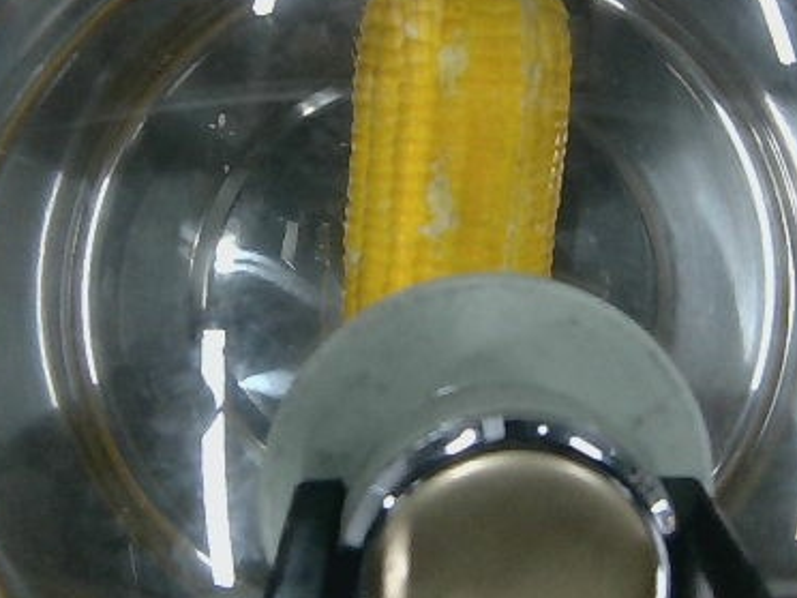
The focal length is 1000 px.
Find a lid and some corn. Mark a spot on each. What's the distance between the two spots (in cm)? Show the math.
Lid: at (78, 275), depth ≈ 23.8 cm
Corn: at (463, 50), depth ≈ 21.7 cm
Offset in the image plane ≈ 10.5 cm
Depth offset = 23.8 − 21.7 = 2.1 cm
Total distance = √(offset in the image plane² + depth offset²) = √(10.5² + 2.1²) = 10.7 cm
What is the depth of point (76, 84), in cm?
20.2
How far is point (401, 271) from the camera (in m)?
0.225
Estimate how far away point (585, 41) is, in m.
0.252
